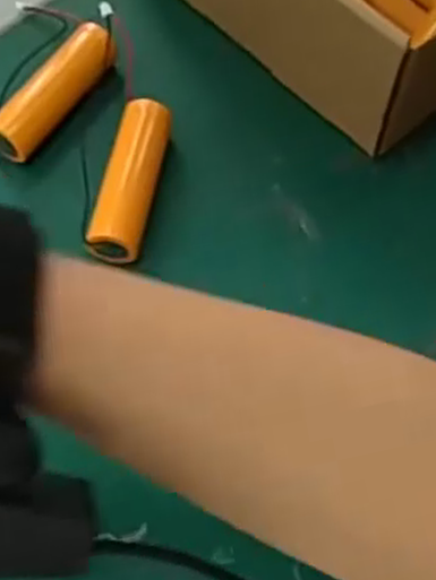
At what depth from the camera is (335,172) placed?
39.1 cm

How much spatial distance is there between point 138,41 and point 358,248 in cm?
15.1

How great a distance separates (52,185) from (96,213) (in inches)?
1.64

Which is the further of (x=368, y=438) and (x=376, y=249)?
(x=376, y=249)

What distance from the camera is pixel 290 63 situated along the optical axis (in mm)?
402

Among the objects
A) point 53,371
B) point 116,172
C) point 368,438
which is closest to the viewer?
point 53,371

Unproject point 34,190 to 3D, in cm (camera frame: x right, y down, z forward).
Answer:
(-8.1, -4.4, 39.0)

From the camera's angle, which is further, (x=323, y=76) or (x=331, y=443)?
(x=323, y=76)

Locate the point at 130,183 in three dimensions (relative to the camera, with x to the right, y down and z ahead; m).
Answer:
(-0.036, -0.045, 0.368)

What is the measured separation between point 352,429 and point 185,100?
0.739ft

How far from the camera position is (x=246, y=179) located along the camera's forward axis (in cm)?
38.8

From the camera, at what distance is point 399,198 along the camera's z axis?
389 millimetres

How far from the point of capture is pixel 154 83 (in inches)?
16.34

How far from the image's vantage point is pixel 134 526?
32.1 cm

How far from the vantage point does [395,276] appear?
0.371 m

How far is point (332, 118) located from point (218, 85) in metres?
0.057

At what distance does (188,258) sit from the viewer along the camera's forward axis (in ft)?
1.223

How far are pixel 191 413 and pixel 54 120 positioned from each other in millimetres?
206

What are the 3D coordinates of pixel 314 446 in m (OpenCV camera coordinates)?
(0.025, 0.040, 0.224)

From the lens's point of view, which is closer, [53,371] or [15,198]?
[53,371]

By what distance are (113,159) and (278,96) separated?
87mm

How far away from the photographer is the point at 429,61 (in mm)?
357

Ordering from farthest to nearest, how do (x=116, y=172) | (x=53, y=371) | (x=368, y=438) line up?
(x=116, y=172), (x=368, y=438), (x=53, y=371)
